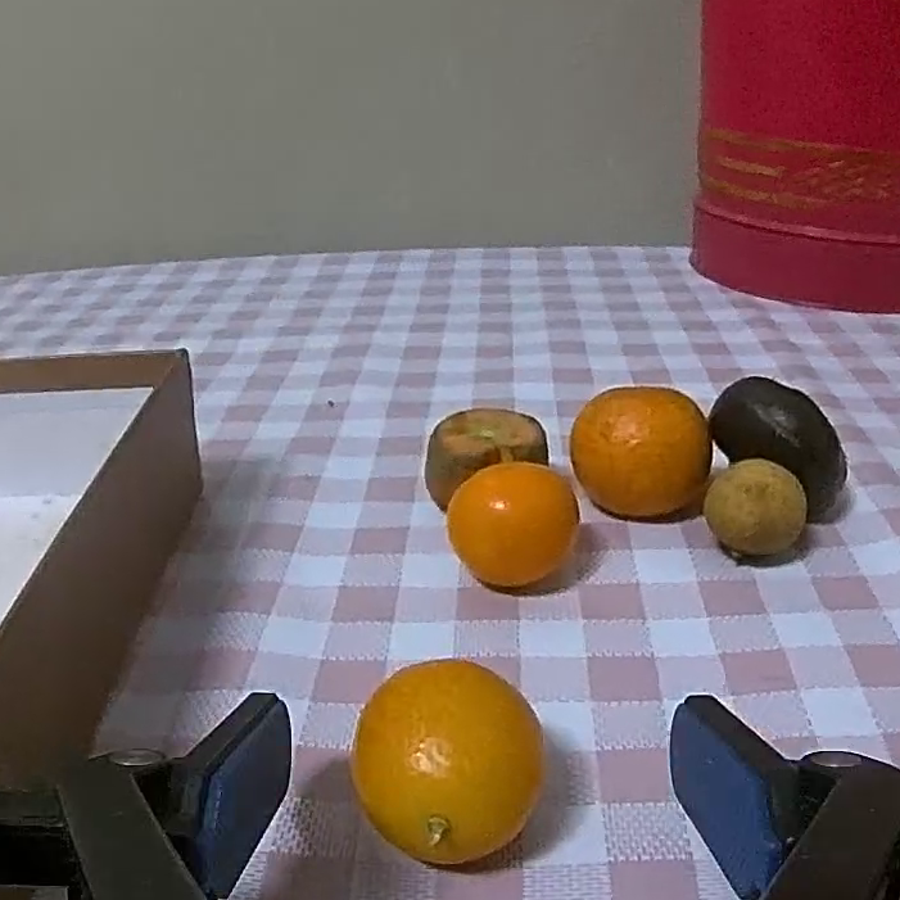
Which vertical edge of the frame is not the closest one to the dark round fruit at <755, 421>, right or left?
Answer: left
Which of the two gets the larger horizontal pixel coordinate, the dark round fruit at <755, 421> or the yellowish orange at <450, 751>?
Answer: the dark round fruit
